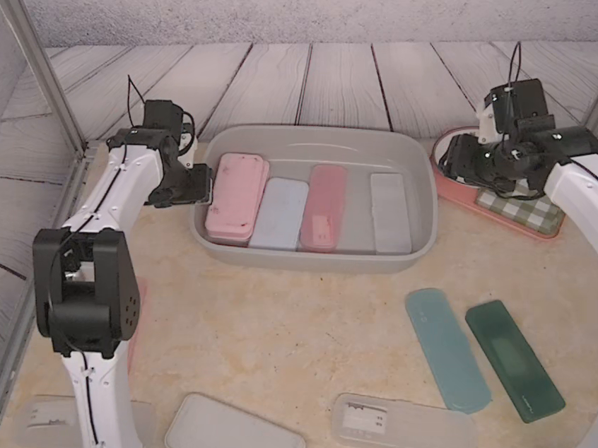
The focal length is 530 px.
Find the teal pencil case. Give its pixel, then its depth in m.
(456, 367), 0.894 m
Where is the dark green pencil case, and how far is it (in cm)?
(536, 397), 83.9 cm
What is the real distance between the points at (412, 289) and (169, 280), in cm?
45.6
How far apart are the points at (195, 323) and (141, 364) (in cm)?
11.0
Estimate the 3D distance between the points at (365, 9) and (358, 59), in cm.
11.2
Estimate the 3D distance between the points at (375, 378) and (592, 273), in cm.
47.5
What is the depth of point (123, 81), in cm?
115.2
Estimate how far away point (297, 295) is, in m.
0.981
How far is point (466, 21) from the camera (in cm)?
104.5
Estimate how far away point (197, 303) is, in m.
0.974
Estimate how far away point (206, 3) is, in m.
1.010
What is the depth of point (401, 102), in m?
1.190
